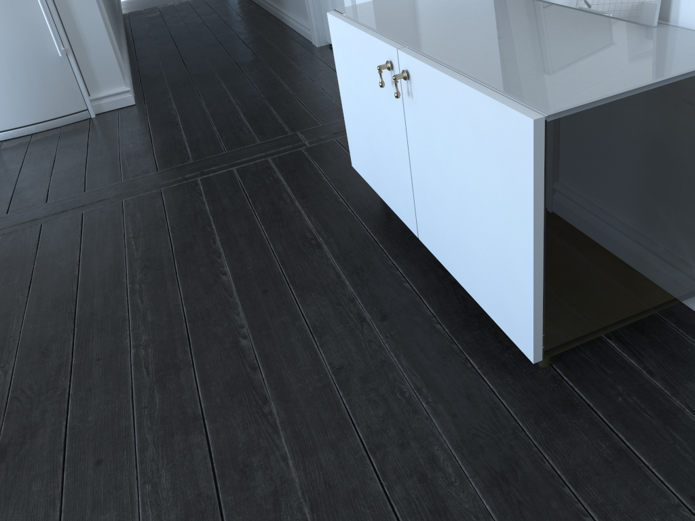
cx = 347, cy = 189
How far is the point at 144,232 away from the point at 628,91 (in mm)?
3488

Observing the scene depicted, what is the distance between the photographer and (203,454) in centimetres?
144

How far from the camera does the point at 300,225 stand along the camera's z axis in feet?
7.50

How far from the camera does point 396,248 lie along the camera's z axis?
2057 millimetres

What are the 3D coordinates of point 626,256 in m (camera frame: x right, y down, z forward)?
(4.08, 0.99, 8.72)

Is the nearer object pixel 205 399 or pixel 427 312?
pixel 205 399

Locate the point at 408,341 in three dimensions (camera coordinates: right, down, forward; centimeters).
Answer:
(17, 42, 166)

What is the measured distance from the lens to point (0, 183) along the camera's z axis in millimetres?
3085

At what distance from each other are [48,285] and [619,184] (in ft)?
27.4

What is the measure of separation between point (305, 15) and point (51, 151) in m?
2.14

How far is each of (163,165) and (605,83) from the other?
659cm

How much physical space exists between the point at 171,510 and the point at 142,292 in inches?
34.6

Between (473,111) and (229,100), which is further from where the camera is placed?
(229,100)

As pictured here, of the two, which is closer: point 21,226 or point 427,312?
point 427,312

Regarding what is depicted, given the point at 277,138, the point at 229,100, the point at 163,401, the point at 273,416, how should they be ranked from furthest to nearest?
the point at 229,100, the point at 277,138, the point at 163,401, the point at 273,416

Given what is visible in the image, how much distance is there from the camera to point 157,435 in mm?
1510

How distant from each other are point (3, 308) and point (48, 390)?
1.81ft

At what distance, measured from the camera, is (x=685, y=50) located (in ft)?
23.7

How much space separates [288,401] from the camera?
1544 millimetres

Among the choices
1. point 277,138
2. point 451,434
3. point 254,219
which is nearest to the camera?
point 451,434

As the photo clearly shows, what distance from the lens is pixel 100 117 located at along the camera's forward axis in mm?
3786

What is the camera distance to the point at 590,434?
52.3 inches

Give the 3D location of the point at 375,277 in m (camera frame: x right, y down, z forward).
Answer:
(0.09, 0.28, 1.94)
